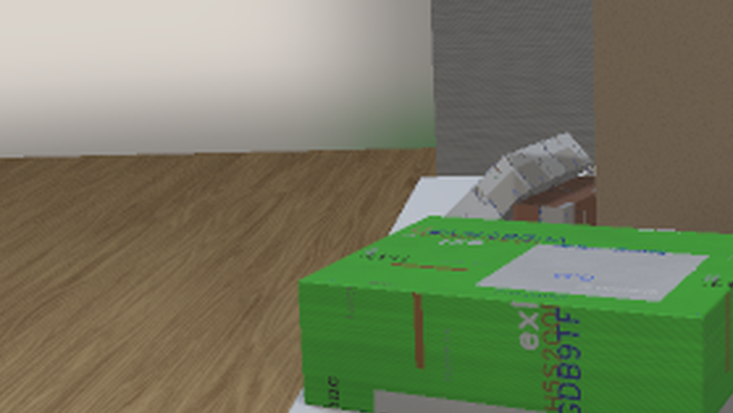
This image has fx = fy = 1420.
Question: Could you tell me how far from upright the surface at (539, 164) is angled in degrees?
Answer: 43 degrees

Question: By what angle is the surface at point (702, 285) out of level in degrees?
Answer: 0 degrees

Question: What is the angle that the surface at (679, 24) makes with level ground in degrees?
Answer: 90 degrees

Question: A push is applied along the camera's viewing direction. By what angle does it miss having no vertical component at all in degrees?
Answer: 12 degrees

